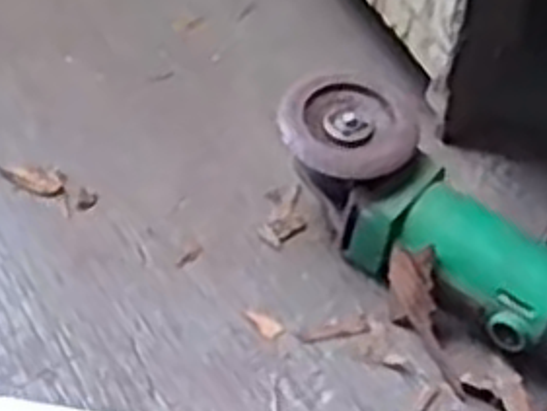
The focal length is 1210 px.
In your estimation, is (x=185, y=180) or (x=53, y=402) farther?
(x=185, y=180)

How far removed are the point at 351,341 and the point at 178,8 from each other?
304mm

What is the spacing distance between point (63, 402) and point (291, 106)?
0.742 feet

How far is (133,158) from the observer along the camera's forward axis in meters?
0.820

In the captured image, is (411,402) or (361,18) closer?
(411,402)

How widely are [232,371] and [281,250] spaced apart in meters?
0.095

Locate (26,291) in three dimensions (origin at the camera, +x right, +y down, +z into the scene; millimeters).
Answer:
(-156, 54, 758)

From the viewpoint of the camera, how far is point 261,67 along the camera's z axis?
877mm

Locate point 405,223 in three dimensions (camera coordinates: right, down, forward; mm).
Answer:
(79, 10, 742)

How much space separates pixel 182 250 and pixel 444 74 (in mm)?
204

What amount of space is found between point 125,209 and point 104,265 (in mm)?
44

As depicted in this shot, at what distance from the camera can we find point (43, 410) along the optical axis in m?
0.704

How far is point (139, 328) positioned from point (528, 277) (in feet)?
0.765

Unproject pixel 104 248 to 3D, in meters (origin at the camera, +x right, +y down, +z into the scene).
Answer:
(-0.109, 0.028, 0.780)

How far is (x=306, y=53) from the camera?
0.874 meters

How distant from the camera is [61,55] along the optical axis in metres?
0.875

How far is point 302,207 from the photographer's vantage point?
31.76 inches

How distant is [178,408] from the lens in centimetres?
71.6

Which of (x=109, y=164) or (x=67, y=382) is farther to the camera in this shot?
(x=109, y=164)

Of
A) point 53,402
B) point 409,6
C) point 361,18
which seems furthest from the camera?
point 361,18

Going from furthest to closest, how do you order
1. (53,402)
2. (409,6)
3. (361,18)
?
1. (361,18)
2. (409,6)
3. (53,402)

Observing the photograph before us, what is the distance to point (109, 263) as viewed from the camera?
30.45 inches

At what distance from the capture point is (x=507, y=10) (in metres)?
0.774
